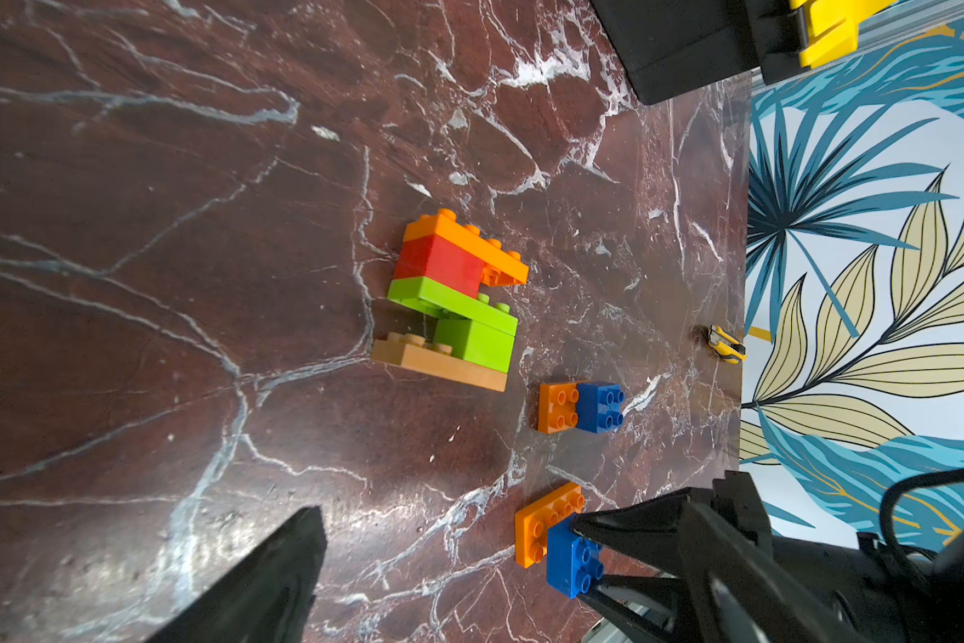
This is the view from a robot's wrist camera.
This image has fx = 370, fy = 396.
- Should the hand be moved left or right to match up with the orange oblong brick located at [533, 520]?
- Right, judging by the image.
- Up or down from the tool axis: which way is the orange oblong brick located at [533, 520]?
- It's down in the gripper's frame.
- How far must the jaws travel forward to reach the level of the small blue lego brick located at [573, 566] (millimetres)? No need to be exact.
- Roughly 70mm ahead of the tips.
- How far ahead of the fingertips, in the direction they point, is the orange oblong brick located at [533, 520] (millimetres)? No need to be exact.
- 100mm or so.
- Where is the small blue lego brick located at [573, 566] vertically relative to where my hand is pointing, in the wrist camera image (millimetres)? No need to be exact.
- Nudge it 138mm down.
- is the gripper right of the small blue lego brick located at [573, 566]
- No.
